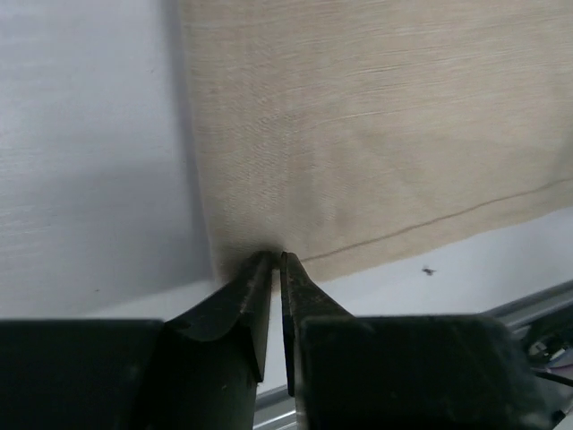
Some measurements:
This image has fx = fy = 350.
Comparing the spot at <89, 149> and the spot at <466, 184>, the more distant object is the spot at <466, 184>.
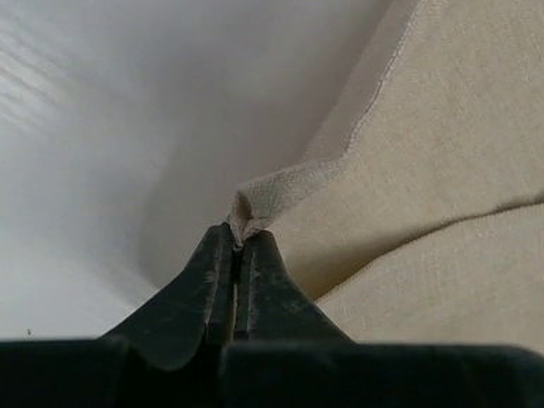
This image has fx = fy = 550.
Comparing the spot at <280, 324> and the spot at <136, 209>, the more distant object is the spot at <136, 209>.
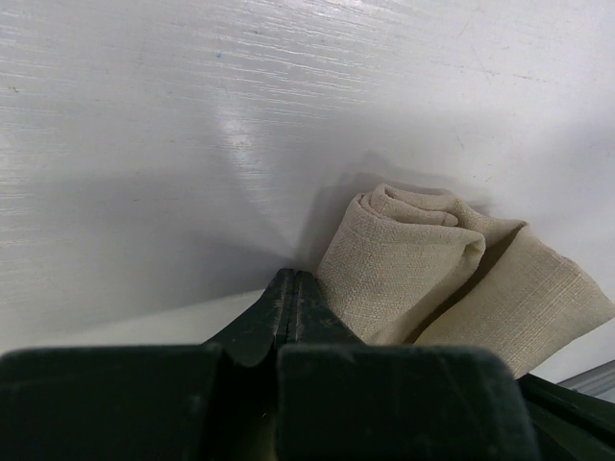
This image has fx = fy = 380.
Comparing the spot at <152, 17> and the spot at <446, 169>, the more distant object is the spot at <446, 169>.
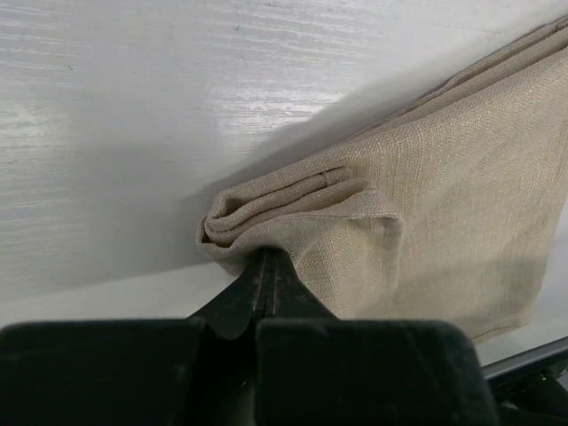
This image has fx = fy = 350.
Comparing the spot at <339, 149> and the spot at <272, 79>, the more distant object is the spot at <339, 149>.
